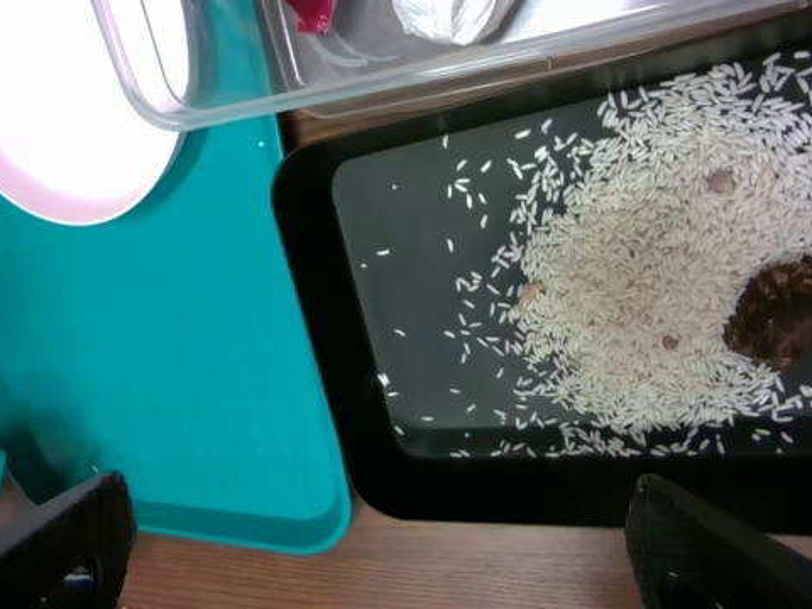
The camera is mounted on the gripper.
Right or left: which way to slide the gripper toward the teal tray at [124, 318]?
left
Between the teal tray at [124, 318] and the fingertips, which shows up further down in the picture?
the fingertips
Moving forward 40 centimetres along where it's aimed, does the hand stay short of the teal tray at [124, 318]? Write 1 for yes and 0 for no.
0
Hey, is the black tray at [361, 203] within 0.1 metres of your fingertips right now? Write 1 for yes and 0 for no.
0
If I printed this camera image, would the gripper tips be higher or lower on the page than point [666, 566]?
higher
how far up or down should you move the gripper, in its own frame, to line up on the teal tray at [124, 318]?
8.5 centimetres down
